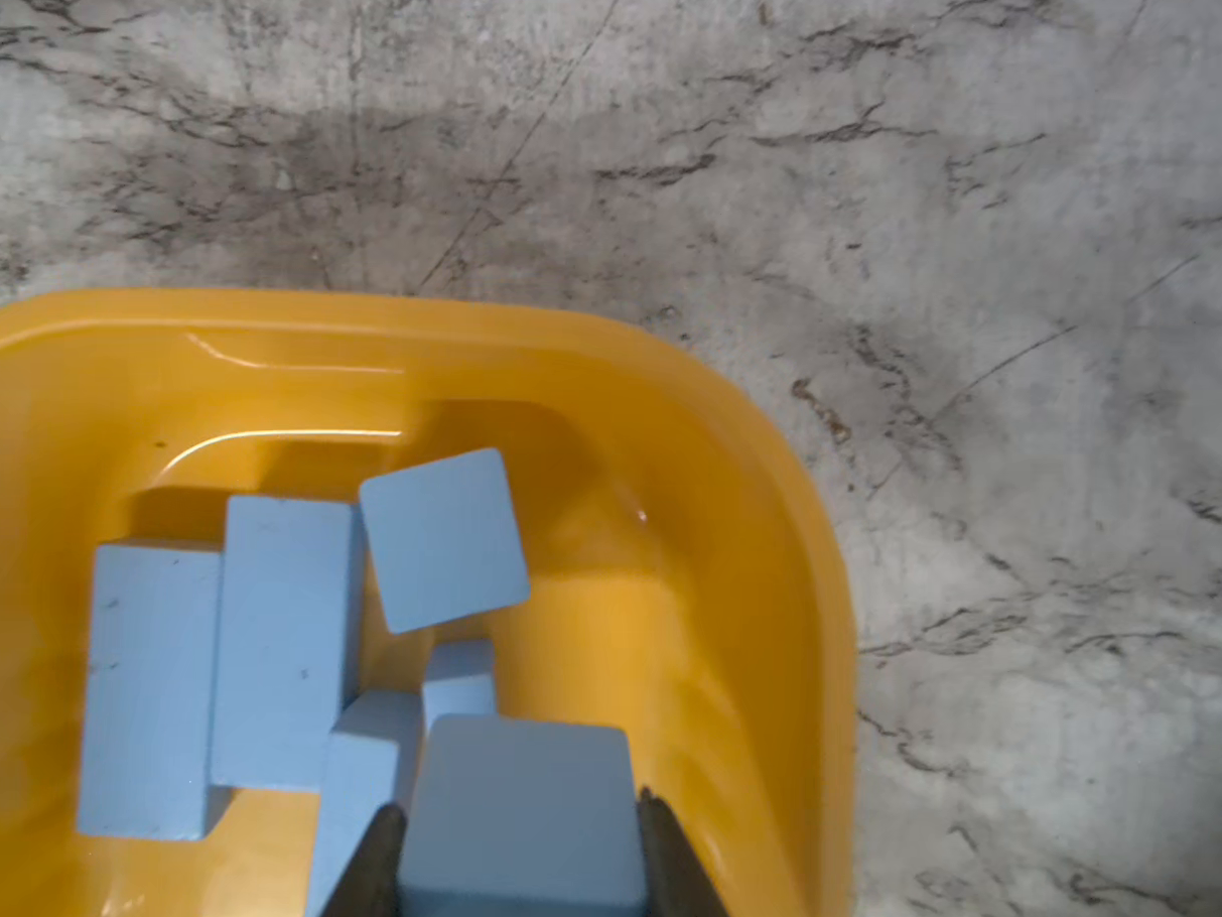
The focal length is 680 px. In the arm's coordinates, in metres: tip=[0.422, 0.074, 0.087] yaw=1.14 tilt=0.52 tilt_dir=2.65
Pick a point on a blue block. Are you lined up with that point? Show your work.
Blue block: pixel (521, 870)
Spot straight below the gripper: (526, 846)
Error right in the picture ≈ -0.001 m
Error up in the picture ≈ 0.006 m, after correcting for the viewing angle (in raw pixels, the point is below the landing spot)
Picture right, in the arm's axes = (cos(yaw), sin(yaw)) = (cos(1.14), sin(1.14)) = (0.418, 0.909)
Picture up, in the arm's axes = (-sin(yaw), cos(yaw)) = (-0.909, 0.418)
Move = error right × picture right + error up × picture up = -0.001 × (0.418, 0.909) + 0.006 × (-0.909, 0.418) = (-0.006, 0.002) m
Goal = tip + move = (0.422, 0.074) + (-0.006, 0.002) = (0.416, 0.076) m
Length of the move = √((-0.006)² + 0.002²) = 0.006 m
Lined up (within 0.02 m)? 0.006 < 0.02, so yes
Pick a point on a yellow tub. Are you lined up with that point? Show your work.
Yellow tub: pixel (313, 313)
Spot straight below the gripper: (526, 846)
Error right in the picture ≈ -0.033 m
Error up in the picture ≈ 0.072 m
Picture right, in the arm's axes = (cos(yaw), sin(yaw)) = (cos(1.14), sin(1.14)) = (0.418, 0.909)
Picture up, in the arm's axes = (-sin(yaw), cos(yaw)) = (-0.909, 0.418)
Move = error right × picture right + error up × picture up = -0.033 × (0.418, 0.909) + 0.072 × (-0.909, 0.418) = (-0.079, 0.000) m
Goal = tip + move = (0.422, 0.074) + (-0.079, 0.000) = (0.343, 0.074) m
Length of the move = √((-0.079)² + 0.000²) = 0.079 m
Lined up (within 0.02 m)? 0.079 ≥ 0.02, so no
